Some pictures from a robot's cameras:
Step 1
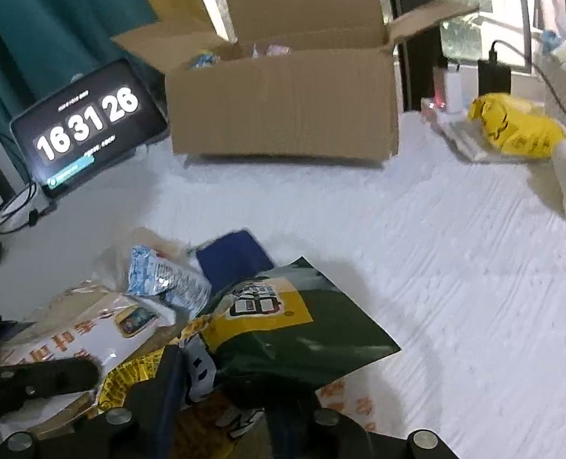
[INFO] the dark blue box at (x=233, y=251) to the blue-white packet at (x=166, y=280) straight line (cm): 6.9
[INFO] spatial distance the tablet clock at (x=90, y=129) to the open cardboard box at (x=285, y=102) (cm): 34.8
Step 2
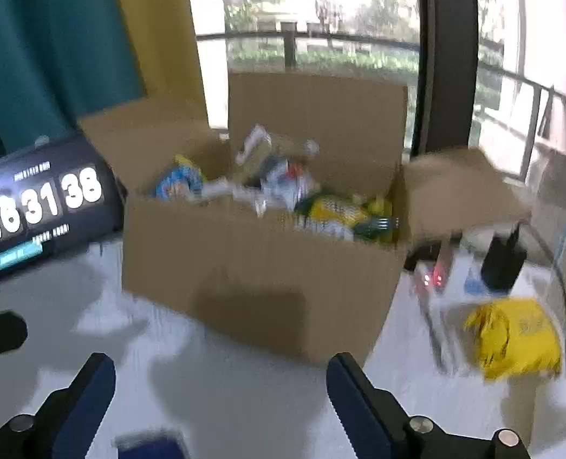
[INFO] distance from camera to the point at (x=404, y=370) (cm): 29.6
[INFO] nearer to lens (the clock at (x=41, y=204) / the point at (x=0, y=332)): point at (x=0, y=332)
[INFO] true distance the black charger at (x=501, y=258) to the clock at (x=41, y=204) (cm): 61.7
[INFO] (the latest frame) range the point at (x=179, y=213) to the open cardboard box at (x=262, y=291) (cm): 10.1
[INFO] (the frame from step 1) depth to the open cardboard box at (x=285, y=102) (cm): 33.5
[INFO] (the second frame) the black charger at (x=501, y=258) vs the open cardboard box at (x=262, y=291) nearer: open cardboard box
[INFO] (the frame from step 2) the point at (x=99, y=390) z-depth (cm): 8.3
